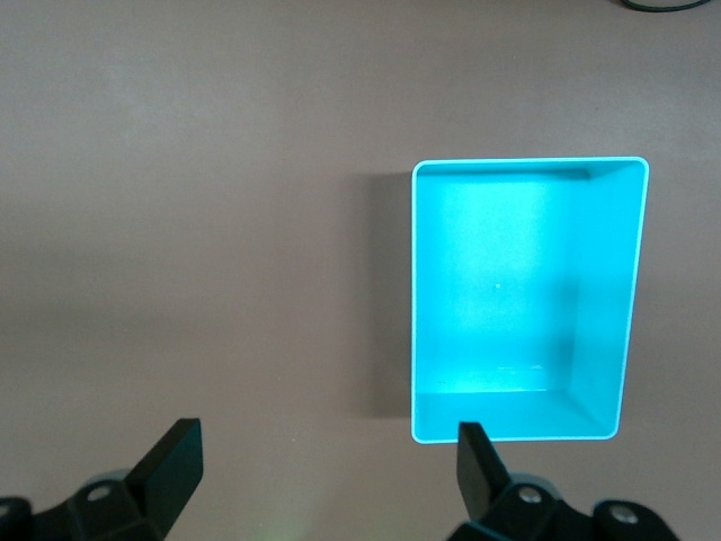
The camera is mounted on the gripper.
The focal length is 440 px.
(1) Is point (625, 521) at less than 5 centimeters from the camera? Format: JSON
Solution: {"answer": false}
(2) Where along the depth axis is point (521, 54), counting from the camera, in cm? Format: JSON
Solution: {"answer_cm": 51.2}
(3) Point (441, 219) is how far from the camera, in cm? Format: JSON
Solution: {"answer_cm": 55.1}
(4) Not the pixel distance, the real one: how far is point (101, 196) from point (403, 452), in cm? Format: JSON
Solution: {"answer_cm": 53.0}
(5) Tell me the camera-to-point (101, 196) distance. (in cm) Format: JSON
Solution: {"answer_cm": 54.7}
